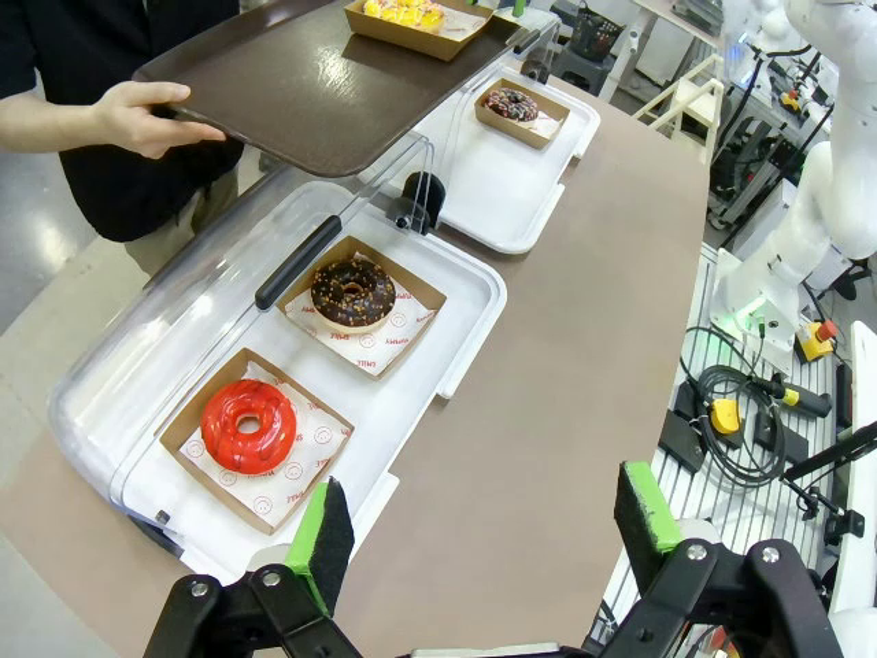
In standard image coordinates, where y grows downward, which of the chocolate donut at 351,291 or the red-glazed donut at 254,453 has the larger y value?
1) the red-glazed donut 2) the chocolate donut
1)
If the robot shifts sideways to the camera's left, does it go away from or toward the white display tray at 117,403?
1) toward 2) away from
1)
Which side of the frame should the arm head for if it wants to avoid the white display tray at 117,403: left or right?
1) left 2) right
2)
